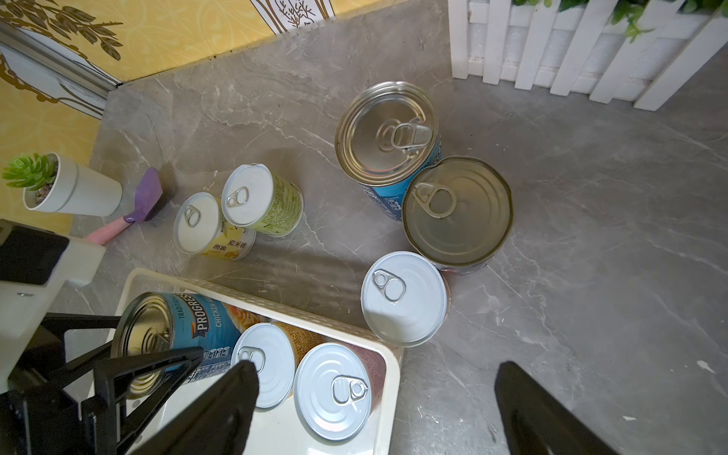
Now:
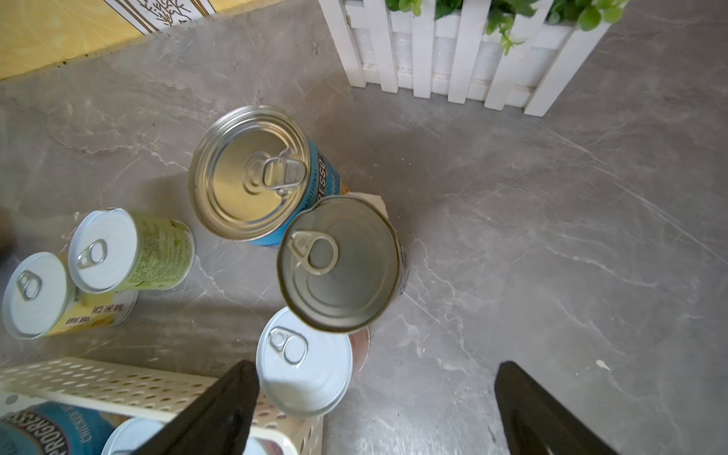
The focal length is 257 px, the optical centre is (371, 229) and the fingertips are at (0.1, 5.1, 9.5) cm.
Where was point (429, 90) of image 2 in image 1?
[532, 82]
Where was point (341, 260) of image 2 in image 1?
[457, 209]
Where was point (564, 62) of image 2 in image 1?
[692, 54]
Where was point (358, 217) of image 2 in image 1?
[476, 175]
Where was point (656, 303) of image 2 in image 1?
out of view
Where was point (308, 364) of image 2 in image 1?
[404, 303]
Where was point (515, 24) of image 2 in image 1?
[644, 14]
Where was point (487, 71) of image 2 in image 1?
[599, 64]
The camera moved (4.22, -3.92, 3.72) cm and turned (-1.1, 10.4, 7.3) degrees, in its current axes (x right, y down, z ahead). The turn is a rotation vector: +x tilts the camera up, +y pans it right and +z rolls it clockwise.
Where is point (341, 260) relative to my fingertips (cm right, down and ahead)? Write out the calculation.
Same point in image 1: (457, 209)
Lens distortion: small
Without the rotation = (457, 209) rotated by (1.1, -10.4, -7.3) degrees = (404, 198)
Disparity in x = 404 - 341 = 63 px
Pixels from centre = 404 - 371 = 33 px
Depth = (focal length * move right - pixels from centre * move ahead) / disparity = (257 * 4.22 - 33 * 3.72) / 63 = (1084.54 - 122.76) / 63 = 961.78 / 63 = 15.3 cm
Right of the camera = (x - centre x) * depth / focal length = (341 - 371) * 15.3 / 257 = -1.8 cm
Down from the camera = (y - centre y) * depth / focal length = (260 - 229) * 15.3 / 257 = 1.8 cm
From the fingertips = (right, down, depth) - fingertips = (-1.8, 1.8, 15.3) - (0.1, 5.1, 9.5) = (-1.9, -3.3, 5.8) cm
Between the fingers? no
